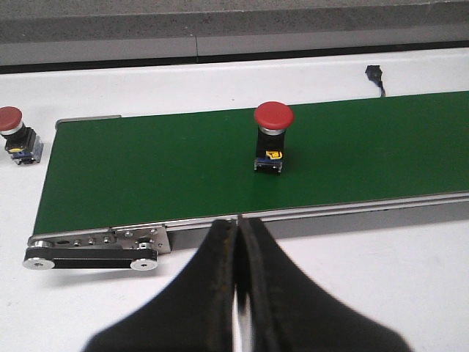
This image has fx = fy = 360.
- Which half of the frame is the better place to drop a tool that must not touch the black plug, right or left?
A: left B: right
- A
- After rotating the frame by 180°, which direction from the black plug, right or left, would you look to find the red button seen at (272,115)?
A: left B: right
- B
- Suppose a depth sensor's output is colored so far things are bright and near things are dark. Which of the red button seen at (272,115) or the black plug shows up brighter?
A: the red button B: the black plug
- B
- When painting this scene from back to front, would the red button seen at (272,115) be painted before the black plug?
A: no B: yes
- A
